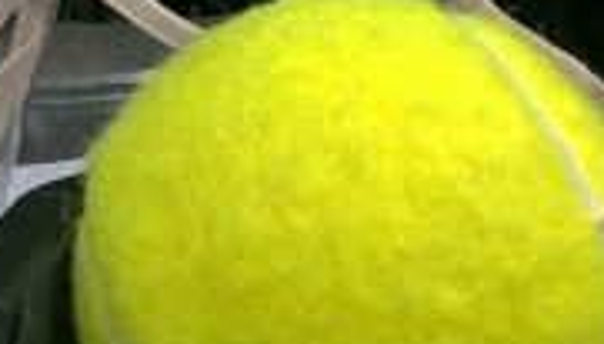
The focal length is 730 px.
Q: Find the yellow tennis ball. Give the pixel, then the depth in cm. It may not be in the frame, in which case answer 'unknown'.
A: (362,282), 6.3 centimeters
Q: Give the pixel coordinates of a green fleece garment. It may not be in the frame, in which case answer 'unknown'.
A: unknown
